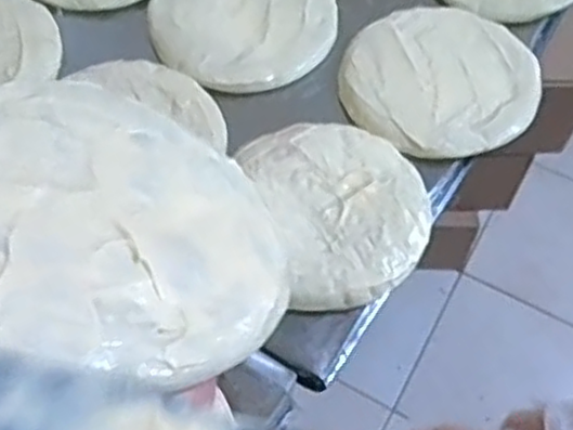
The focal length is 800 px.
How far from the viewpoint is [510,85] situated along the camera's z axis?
0.814 metres

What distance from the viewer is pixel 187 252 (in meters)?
0.378

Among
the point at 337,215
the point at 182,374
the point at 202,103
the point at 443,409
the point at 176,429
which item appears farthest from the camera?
the point at 443,409

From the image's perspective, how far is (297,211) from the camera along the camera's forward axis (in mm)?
725

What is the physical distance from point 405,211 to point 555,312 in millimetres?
880

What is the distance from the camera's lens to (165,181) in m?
0.413

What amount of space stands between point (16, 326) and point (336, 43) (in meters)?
0.613

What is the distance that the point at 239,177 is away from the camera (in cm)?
44.5

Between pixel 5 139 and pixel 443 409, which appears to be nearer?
pixel 5 139

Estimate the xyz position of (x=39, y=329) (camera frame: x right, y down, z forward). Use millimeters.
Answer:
(-97, 45, 314)

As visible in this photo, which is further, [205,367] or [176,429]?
[205,367]

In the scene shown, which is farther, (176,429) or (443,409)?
(443,409)

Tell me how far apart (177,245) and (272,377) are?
0.271 m

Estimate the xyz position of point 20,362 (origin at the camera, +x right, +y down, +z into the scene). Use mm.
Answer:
(-101, 56, 302)

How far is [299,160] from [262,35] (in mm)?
177

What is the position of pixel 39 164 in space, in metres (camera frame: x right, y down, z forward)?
(-0.120, -0.025, 0.385)

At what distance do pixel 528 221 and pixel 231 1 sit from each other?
87.9 centimetres

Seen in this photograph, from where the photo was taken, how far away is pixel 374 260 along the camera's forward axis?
69.9 centimetres

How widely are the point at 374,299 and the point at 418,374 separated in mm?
783

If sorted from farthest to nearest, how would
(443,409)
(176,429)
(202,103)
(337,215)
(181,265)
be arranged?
(443,409), (202,103), (337,215), (181,265), (176,429)

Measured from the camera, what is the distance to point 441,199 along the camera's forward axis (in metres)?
0.781

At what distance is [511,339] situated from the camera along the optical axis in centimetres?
148.3

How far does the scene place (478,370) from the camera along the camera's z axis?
1456mm
